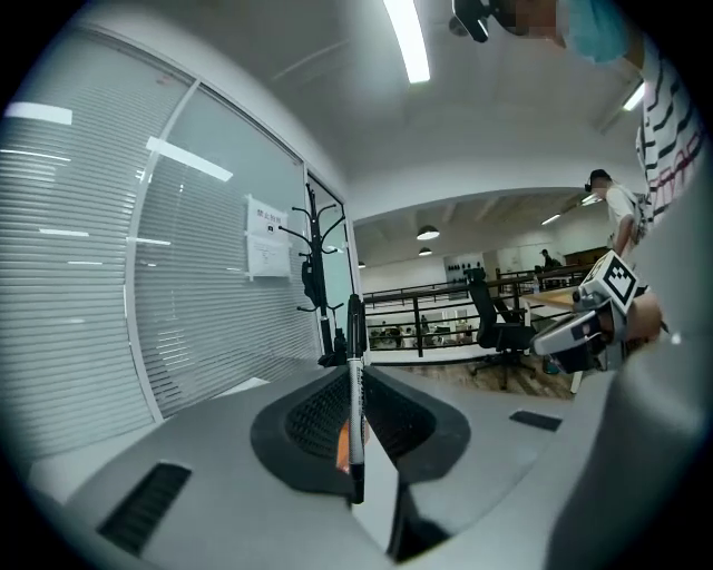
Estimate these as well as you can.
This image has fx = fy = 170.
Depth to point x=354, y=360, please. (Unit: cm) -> 11.4 centimeters
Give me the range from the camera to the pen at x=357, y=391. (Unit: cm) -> 10.3 centimeters
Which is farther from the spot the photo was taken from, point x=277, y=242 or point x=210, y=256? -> point x=277, y=242
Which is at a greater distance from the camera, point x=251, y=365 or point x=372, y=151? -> point x=372, y=151
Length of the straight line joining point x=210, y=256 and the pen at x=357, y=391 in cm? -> 84.1 centimeters
